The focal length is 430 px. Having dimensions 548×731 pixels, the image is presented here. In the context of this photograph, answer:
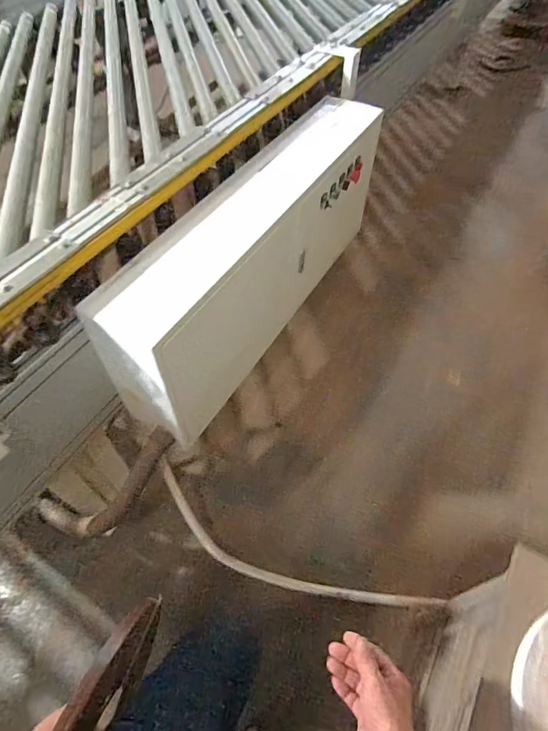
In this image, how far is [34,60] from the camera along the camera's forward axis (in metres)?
1.613

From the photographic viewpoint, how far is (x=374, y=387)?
1.833m

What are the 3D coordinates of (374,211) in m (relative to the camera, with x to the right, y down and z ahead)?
(0.573, -0.879, 2.465)

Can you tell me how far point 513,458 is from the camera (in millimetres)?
1644

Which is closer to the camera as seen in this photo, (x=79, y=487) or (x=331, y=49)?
(x=79, y=487)

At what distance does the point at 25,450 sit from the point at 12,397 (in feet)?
0.497

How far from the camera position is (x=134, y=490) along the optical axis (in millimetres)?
1106

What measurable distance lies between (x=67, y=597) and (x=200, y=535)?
448 millimetres

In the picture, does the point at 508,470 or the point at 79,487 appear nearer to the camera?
the point at 79,487

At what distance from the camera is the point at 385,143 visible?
8.254 feet

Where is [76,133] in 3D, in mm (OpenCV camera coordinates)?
(-604, -707, 1283)

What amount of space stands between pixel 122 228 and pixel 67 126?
0.625 m

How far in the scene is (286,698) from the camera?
4.229 ft

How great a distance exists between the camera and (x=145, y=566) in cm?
135.0

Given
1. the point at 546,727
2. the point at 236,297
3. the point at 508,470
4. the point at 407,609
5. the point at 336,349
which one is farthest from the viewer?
the point at 336,349

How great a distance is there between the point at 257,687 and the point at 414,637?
0.497m

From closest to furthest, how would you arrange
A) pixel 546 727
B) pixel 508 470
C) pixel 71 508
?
1. pixel 546 727
2. pixel 71 508
3. pixel 508 470

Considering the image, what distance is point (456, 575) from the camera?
1357 millimetres

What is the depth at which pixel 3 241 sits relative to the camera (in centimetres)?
96.7

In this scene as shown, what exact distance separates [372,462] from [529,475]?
0.567 meters

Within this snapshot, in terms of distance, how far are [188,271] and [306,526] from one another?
39.28 inches

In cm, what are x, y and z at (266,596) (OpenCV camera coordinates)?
(-2.7, 75.0, 140.9)

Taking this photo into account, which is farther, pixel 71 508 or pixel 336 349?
pixel 336 349
